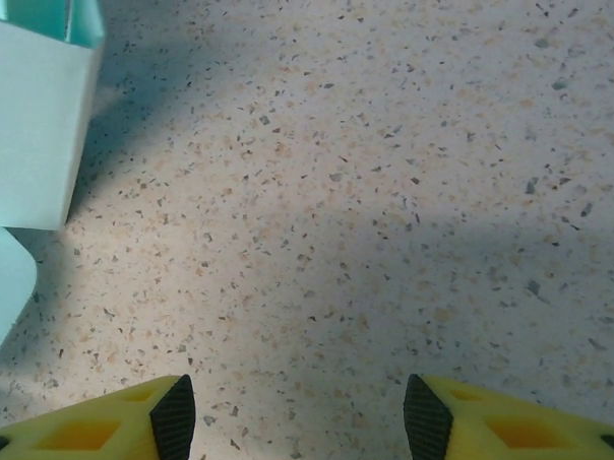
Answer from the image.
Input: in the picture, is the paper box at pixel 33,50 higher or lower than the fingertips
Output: Higher.
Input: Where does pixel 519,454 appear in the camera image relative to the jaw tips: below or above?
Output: Below.
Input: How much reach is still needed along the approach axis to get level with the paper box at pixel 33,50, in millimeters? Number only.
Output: 55
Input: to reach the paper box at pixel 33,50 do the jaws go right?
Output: Nope.
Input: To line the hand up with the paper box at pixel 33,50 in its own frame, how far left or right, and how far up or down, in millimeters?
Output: 74 to the left; 73 up
